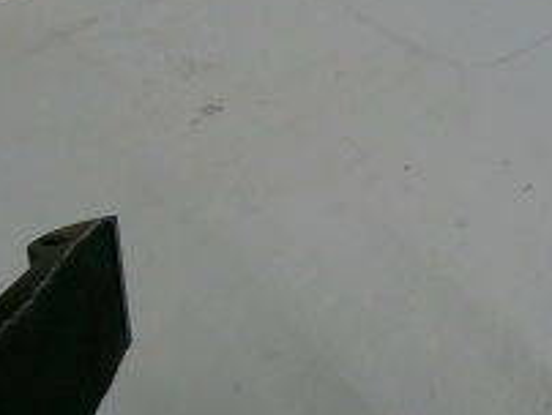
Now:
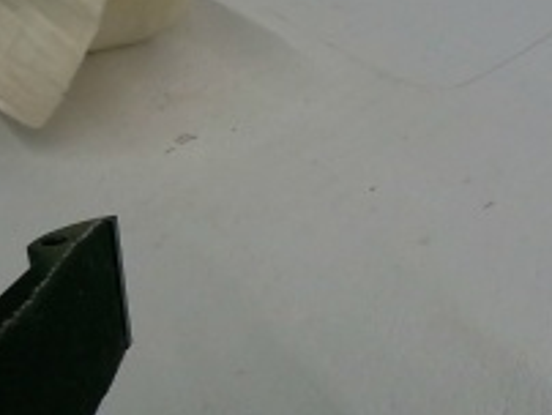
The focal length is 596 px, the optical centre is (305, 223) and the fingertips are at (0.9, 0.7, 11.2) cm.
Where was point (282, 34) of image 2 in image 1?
[310, 3]
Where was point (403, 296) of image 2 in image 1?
[439, 279]
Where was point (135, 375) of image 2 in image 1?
[162, 354]
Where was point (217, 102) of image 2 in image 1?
[244, 72]
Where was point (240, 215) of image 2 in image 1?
[269, 191]
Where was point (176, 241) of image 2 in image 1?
[202, 216]
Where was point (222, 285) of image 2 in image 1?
[252, 263]
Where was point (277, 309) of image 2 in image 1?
[309, 290]
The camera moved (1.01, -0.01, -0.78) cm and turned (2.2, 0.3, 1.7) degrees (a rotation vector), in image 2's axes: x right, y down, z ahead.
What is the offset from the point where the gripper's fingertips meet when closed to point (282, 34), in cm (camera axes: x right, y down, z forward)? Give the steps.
Match in image 1: (310, 3)
Lens distortion: small
Without the rotation = (310, 3) rotated by (-2.2, -0.3, -1.7) degrees = (301, 29)
Shift in x = 301 - 282 = 19 px
Pixels from centre = 301 - 305 = -4 px
Depth = (focal length · move right - pixels from centre · move ahead) / shift = (596 · 1.01 - (-4) · (-0.78)) / 19 = (601.96 - 3.12) / 19 = 598.84 / 19 = 31.5 cm
Right of the camera = (x - centre x) · depth / focal length = (282 - 305) · 31.5 / 596 = -1.2 cm
Down from the camera = (y - centre y) · depth / focal length = (34 - 223) · 31.5 / 596 = -10.0 cm
Offset = (right, down, depth) - fingertips = (-1.2, -10.0, 31.5) - (0.9, 0.7, 11.2) = (-2.1, -10.7, 20.3) cm
Between the fingers? no
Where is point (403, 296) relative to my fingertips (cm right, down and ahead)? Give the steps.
Match in image 1: (439, 279)
Lens distortion: small
Without the rotation = (439, 279) rotated by (-2.2, -0.3, -1.7) degrees = (438, 298)
Shift in x = 438 - 403 = 35 px
Pixels from centre = 438 - 305 = 133 px
Depth = (focal length · move right - pixels from centre · move ahead) / shift = (596 · 1.01 - 133 · (-0.78)) / 35 = (601.96 - (-103.74)) / 35 = 705.7 / 35 = 20.2 cm
Right of the camera = (x - centre x) · depth / focal length = (403 - 305) · 20.2 / 596 = 3.3 cm
Down from the camera = (y - centre y) · depth / focal length = (296 - 223) · 20.2 / 596 = 2.5 cm
Offset = (right, down, depth) - fingertips = (3.3, 2.5, 20.2) - (0.9, 0.7, 11.2) = (2.4, 1.8, 9.0) cm
Between the fingers? no
